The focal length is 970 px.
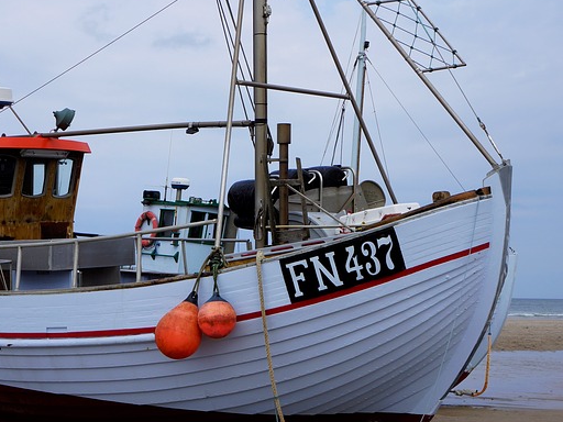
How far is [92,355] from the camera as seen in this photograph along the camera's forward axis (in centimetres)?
956

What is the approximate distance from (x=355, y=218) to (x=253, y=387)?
2.07 meters

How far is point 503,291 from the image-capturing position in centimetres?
1110

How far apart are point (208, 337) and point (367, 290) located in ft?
4.87

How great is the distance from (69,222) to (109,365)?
429 centimetres

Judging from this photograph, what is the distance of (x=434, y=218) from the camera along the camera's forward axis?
8.56 metres

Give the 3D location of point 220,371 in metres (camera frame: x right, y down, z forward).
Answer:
(-0.56, 1.46, 8.95)

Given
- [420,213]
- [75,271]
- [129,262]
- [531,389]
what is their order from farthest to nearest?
1. [531,389]
2. [129,262]
3. [75,271]
4. [420,213]

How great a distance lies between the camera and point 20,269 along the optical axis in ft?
35.6

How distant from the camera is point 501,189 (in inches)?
356

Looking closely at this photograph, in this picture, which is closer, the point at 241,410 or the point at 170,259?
the point at 241,410

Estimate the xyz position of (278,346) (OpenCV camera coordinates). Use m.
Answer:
(-0.03, 1.20, 8.73)

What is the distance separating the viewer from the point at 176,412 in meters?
9.45

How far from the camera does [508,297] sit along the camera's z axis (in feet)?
37.5

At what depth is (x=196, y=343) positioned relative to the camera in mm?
8592

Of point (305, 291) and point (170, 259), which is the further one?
point (170, 259)

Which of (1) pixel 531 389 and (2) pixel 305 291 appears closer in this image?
(2) pixel 305 291

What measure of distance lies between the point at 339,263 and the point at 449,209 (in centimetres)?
108

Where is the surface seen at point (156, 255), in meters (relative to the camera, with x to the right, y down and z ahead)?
(-2.54, 0.89, 19.70)

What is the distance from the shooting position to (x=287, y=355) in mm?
8756

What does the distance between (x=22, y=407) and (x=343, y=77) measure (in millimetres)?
5056

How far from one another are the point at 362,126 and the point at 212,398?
3.58 metres

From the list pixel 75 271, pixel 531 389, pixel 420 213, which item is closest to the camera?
pixel 420 213
